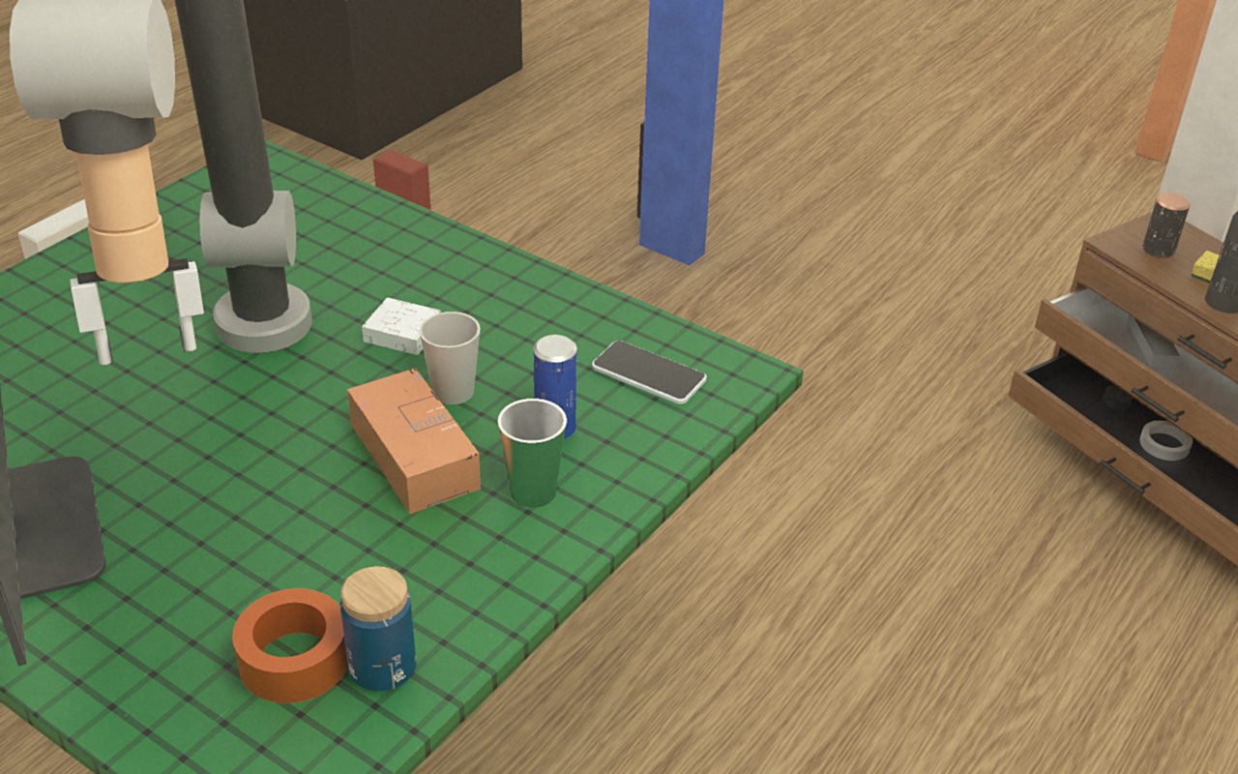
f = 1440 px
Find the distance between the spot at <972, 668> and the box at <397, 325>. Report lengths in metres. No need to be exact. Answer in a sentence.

Measured in 3D, the distance from the spot at <972, 668> to the box at <397, 325> is 1.3 metres.

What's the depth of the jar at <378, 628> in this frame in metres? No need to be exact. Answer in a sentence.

From the viewpoint of this photo, the jar at <378, 628> is 1.4 metres away.

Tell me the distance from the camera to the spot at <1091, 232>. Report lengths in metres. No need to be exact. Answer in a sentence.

Relative to the camera, the spot at <1091, 232> sits at a depth of 3.9 metres.

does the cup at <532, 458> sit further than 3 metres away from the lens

No.

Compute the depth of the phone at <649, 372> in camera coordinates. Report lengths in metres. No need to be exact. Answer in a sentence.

Along the camera's viewing axis, the phone at <649, 372> is 1.9 metres out.

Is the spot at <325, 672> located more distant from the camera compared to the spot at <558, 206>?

No.

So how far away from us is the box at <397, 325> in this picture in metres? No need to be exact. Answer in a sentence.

Along the camera's viewing axis, the box at <397, 325> is 2.0 metres out.

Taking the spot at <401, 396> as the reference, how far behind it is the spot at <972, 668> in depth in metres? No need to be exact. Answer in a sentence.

The extra depth of the spot at <972, 668> over the spot at <401, 396> is 0.9 metres.

